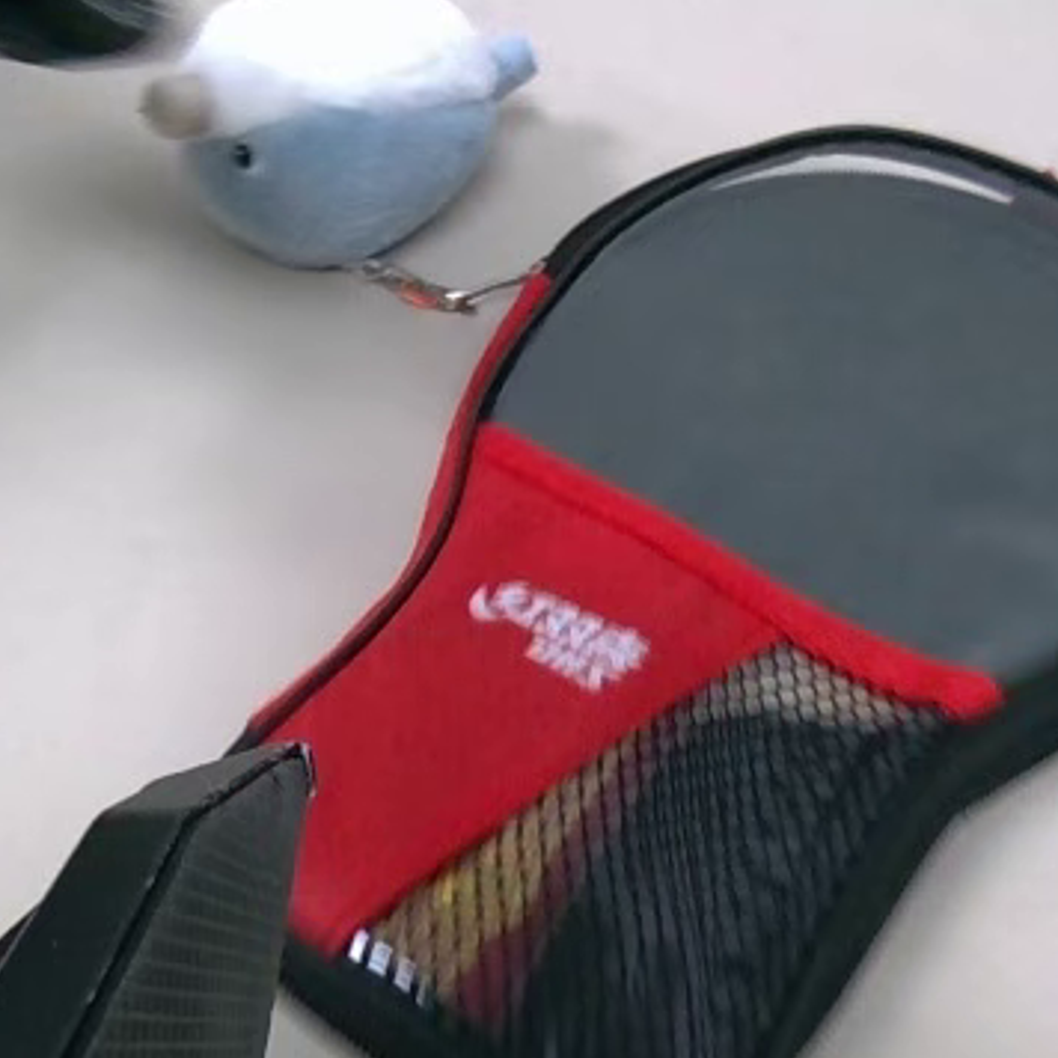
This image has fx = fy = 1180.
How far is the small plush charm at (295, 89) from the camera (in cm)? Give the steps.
Actual size ≈ 7.4 cm
Opposite edges: (197, 32), (462, 186)
Size in pixels = √((462 − 197)² + (186 − 32)²) = 306 px
Distance from the camera = focal length × actual size / size in pixels = 1180 × 7.4 / 306 = 28.5 cm
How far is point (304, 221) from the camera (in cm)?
30.8
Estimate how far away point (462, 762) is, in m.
0.23
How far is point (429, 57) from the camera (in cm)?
29.9
